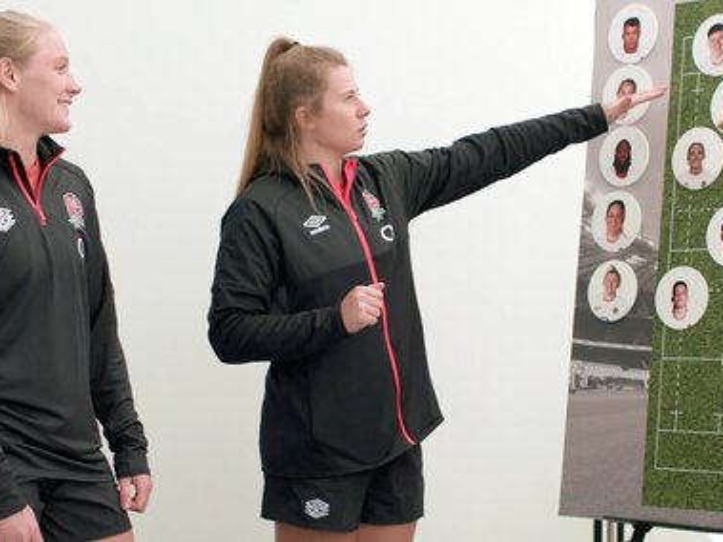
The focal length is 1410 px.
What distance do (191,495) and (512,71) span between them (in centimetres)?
139

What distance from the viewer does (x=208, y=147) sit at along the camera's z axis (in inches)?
146

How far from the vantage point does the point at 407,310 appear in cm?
265

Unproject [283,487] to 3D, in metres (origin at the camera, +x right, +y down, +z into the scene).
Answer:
(-0.14, 0.39, 2.58)

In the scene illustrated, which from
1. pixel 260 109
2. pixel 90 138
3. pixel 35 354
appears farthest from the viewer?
pixel 90 138

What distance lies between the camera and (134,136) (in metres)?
3.67

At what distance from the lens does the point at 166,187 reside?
3687 millimetres

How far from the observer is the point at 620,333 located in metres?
2.84

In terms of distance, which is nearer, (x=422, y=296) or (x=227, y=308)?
(x=227, y=308)

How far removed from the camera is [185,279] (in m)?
3.69

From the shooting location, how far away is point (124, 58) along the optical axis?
12.1 ft

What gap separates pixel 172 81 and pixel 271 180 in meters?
1.11

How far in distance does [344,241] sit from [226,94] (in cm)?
123

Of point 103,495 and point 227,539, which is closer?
point 103,495

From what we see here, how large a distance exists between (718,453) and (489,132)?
2.59 ft

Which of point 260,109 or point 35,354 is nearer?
point 35,354

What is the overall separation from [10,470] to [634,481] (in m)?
1.23

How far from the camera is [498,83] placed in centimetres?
370

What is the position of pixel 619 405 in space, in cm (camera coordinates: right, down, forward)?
(52, 27, 282)

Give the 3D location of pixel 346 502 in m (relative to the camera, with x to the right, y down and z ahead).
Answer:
(-0.03, 0.41, 2.52)

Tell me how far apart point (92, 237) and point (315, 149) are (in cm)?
46

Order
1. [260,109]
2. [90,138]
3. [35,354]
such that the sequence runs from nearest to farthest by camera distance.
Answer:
[35,354] → [260,109] → [90,138]

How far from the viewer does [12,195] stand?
2366mm
